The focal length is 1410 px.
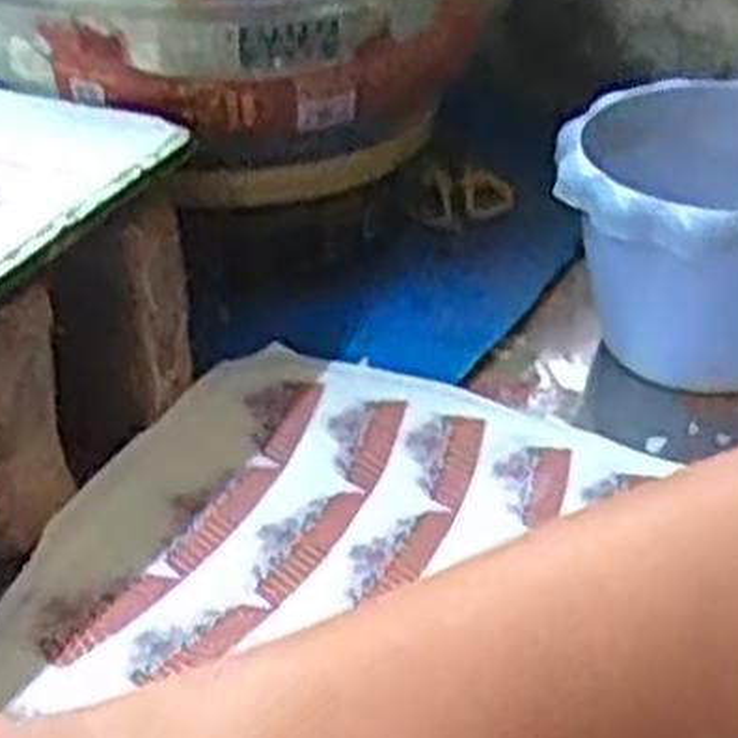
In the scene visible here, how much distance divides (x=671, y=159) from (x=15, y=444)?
0.41 meters

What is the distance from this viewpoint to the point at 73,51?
64.9 centimetres

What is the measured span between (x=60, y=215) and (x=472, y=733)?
38.7 cm

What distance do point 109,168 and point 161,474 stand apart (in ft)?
0.47

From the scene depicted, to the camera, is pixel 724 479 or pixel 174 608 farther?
pixel 174 608

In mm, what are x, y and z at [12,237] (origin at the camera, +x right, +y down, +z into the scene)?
(-137, -50, 563)

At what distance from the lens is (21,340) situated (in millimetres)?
566

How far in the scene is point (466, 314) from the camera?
794mm

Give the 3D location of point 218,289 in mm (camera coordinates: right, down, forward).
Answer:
(-81, -43, 784)

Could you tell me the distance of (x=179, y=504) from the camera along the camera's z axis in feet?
2.11

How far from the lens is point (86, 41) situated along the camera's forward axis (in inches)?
25.39

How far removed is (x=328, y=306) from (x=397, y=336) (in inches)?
1.98

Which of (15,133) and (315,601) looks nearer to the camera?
(315,601)

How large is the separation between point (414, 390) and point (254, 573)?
14.7 cm

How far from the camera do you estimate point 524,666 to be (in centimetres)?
25.1

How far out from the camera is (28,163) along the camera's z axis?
2.009ft

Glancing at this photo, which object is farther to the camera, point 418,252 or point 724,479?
point 418,252

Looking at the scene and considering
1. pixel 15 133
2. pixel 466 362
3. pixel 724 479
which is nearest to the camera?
pixel 724 479

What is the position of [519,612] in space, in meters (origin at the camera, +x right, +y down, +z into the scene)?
(0.028, 0.045, 0.259)

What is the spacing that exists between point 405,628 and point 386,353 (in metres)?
0.51

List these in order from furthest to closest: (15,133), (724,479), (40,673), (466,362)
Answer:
(466,362), (15,133), (40,673), (724,479)

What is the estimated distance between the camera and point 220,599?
1.927 feet

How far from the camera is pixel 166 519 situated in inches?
24.86
